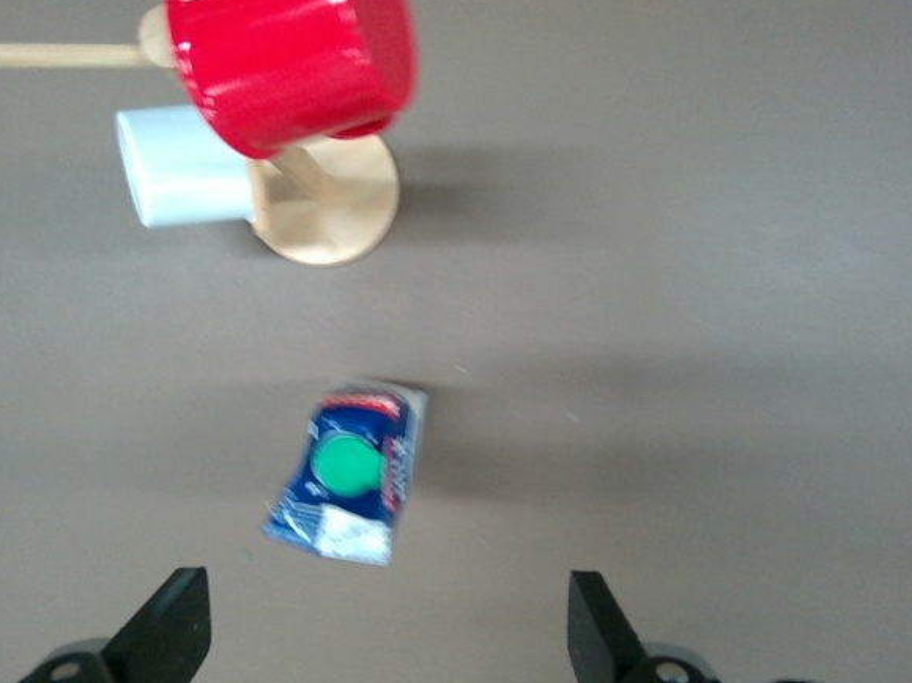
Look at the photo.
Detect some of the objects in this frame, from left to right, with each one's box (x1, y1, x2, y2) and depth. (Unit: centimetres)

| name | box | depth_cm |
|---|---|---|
| light blue cup | [117, 105, 255, 228] | 34.2 |
| blue snack packet | [263, 381, 427, 565] | 32.8 |

